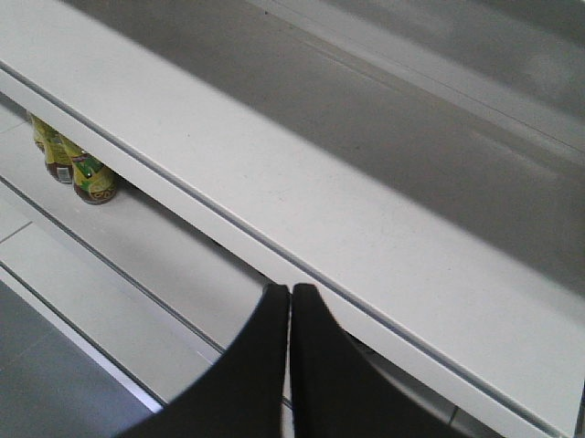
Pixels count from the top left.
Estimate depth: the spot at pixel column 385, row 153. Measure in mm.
516
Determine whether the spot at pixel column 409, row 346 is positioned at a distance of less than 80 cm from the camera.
yes
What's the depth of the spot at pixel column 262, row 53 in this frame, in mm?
609
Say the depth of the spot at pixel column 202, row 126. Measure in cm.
48.8
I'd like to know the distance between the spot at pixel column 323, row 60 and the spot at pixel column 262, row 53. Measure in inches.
3.3
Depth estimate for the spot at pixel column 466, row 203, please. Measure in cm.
48.4
